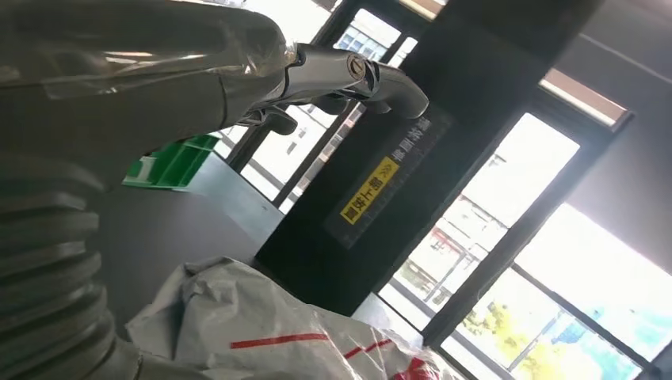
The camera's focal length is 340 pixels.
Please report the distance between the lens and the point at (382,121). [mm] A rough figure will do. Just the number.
456
